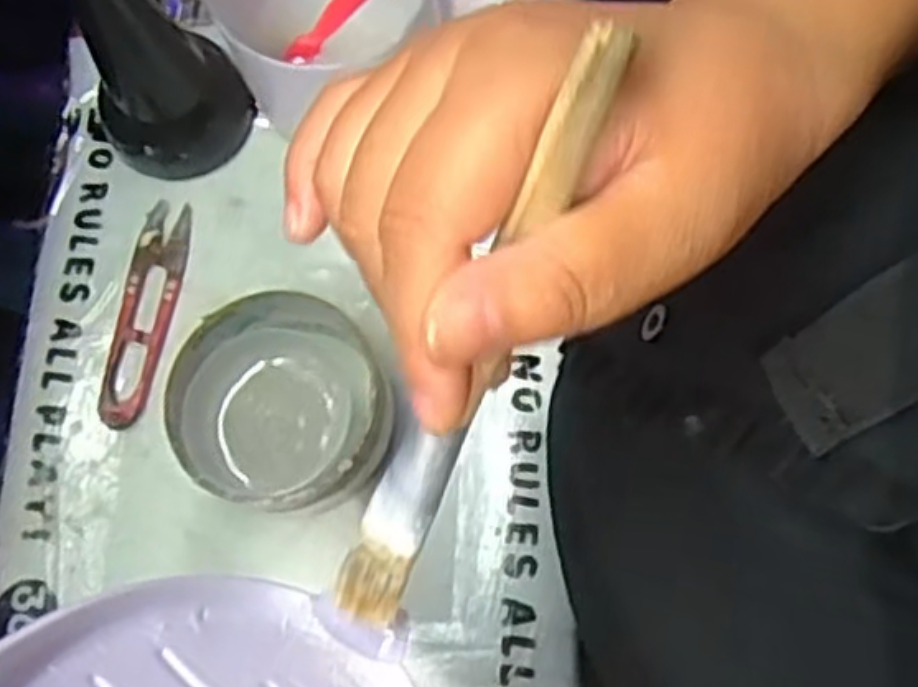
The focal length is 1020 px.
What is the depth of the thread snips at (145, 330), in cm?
45.6
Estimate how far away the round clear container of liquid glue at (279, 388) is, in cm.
41.7
